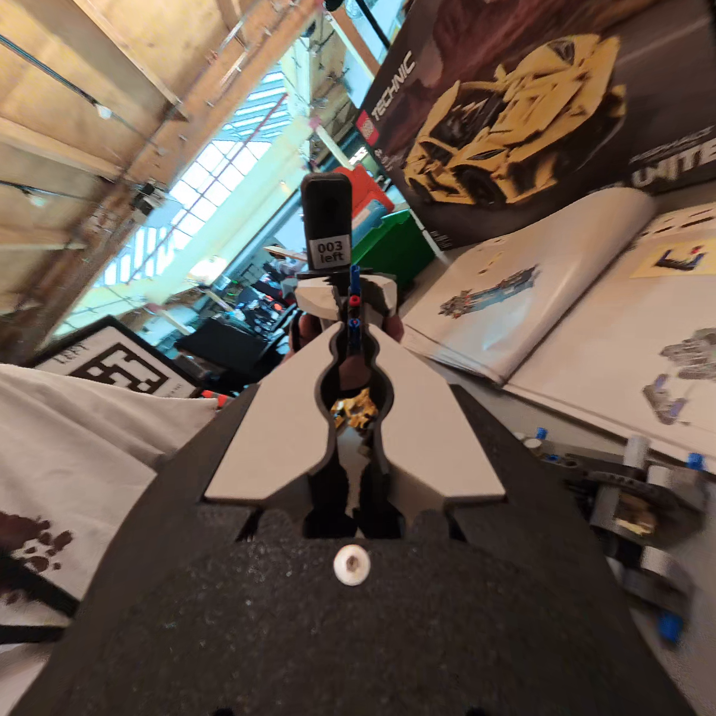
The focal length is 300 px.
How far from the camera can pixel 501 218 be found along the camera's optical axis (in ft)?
1.32

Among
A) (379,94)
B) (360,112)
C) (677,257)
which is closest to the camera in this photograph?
(677,257)

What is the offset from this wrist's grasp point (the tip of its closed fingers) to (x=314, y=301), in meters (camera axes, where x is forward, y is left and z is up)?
(0.027, 0.025, 0.018)

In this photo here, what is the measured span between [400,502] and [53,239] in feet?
19.01

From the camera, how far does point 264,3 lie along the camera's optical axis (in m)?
3.80

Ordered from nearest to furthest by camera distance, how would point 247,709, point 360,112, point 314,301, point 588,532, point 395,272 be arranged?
point 247,709, point 588,532, point 314,301, point 360,112, point 395,272

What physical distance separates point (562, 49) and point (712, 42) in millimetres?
91

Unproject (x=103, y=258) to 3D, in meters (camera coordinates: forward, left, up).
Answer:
(4.495, 3.808, 1.481)

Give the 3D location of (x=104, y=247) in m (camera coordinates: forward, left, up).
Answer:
(4.435, 3.747, 1.633)

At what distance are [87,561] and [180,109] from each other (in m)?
5.38

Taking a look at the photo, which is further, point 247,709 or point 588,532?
point 588,532

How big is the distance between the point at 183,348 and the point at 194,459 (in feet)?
4.98

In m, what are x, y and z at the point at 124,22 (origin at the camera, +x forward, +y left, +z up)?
(2.854, 2.216, 3.183)

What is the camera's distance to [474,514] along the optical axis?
0.06 meters

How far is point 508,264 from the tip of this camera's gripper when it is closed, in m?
0.28

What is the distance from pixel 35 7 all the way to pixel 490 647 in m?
4.29

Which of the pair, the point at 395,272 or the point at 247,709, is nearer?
the point at 247,709

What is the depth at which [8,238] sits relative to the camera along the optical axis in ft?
11.03

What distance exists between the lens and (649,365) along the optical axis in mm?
172

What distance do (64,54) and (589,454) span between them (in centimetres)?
461.6

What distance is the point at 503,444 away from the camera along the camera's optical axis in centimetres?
7.5

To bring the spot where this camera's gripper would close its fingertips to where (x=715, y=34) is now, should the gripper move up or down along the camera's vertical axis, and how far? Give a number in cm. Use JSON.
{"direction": "up", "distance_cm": 18.1}

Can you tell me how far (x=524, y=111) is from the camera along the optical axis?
287mm

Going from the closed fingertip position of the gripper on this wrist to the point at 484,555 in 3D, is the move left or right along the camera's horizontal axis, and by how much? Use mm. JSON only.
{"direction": "right", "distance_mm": 22}

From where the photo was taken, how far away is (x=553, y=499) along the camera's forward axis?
6.3cm

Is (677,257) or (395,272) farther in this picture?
(395,272)

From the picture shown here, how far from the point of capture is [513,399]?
228 millimetres
